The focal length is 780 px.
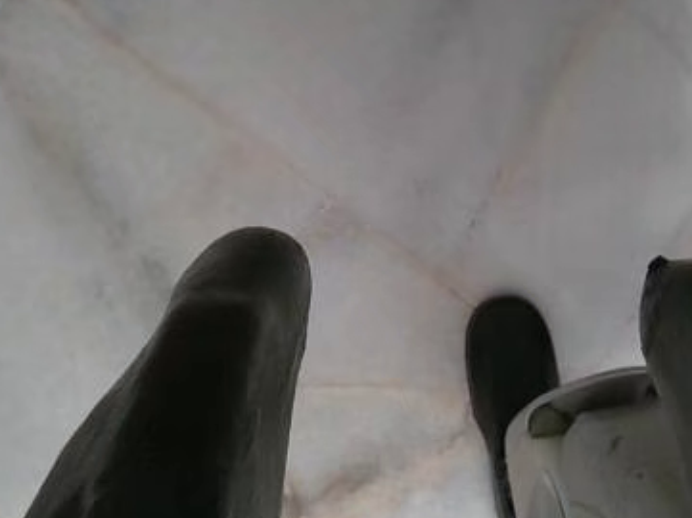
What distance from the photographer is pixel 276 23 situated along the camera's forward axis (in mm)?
629

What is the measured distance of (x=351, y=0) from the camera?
62.3 cm

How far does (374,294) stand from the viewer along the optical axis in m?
0.637

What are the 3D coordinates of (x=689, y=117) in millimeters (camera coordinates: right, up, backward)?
(279, 114, -605)

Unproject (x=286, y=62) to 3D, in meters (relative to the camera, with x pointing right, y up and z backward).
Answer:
(-0.048, 0.161, -0.631)

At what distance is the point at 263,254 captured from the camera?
93 mm

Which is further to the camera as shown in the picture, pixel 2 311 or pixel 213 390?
pixel 2 311

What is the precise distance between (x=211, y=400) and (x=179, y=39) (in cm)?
61.3

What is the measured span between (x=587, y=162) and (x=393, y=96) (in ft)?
0.546

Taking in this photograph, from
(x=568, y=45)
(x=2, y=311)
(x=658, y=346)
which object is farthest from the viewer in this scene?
(x=2, y=311)

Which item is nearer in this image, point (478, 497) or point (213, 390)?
point (213, 390)

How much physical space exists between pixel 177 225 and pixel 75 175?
0.307 feet

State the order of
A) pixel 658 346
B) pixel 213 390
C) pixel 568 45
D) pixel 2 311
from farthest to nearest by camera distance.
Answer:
pixel 2 311, pixel 568 45, pixel 658 346, pixel 213 390

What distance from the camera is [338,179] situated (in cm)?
63.3

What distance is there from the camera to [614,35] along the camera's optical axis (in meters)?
0.605

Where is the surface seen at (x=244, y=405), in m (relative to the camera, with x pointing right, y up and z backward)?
(-0.009, -0.012, -0.069)

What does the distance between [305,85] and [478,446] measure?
325mm

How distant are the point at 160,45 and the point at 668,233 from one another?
0.443 m

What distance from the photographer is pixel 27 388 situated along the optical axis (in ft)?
2.192

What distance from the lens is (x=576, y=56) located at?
0.609 meters

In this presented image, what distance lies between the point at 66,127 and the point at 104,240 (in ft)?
0.322

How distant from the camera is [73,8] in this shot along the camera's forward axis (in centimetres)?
64.1
